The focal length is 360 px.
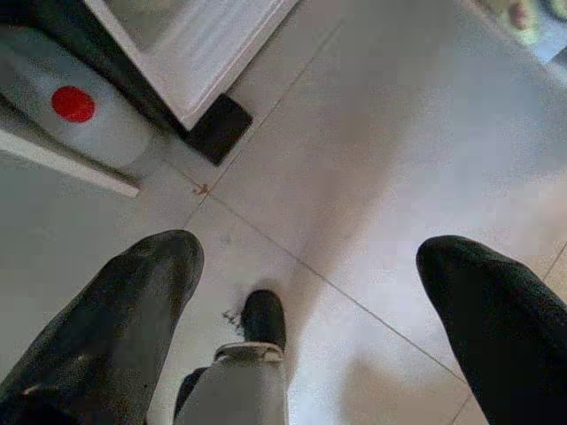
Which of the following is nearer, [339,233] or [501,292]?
[501,292]

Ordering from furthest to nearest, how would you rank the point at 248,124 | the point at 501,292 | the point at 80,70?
1. the point at 248,124
2. the point at 80,70
3. the point at 501,292

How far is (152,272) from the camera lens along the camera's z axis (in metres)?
0.075

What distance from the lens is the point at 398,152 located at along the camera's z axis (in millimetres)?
662

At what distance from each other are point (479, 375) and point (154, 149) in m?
0.565

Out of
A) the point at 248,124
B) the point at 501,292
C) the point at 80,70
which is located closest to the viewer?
the point at 501,292

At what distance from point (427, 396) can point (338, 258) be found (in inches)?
11.24

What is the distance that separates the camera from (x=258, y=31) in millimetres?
549

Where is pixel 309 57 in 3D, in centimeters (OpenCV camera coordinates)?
(5.0, -28.5, 68.1)

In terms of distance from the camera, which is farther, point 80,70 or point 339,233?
point 339,233

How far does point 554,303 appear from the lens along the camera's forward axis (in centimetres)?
6.4

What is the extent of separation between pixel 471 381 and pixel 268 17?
57.8cm

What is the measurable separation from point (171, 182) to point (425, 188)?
0.460 meters

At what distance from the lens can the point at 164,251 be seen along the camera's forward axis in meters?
0.084

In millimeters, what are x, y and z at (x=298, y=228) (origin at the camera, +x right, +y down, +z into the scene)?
(26, 37, 655)

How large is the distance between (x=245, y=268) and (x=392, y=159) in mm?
333

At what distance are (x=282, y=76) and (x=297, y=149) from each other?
0.142m

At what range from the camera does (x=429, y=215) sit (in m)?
0.651

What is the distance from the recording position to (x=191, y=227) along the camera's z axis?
0.646 metres

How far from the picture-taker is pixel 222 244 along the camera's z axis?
0.652 meters

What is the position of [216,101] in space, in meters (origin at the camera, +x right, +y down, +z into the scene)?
(-0.113, -0.182, 0.610)

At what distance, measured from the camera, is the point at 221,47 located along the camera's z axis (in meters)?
0.534

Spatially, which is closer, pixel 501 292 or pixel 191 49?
pixel 501 292
